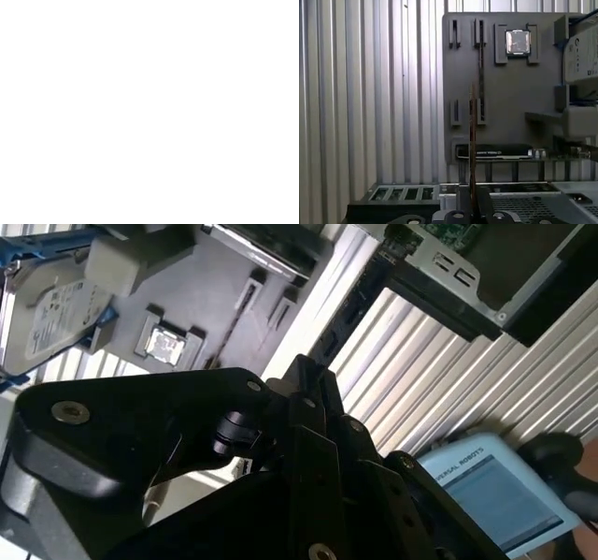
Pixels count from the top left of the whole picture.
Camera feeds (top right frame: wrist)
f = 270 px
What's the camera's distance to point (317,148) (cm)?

It's 39.0 cm away.

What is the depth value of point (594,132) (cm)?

The camera is 25.7 cm from point (594,132).

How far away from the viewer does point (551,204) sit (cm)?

I'd estimate 31.3 cm.

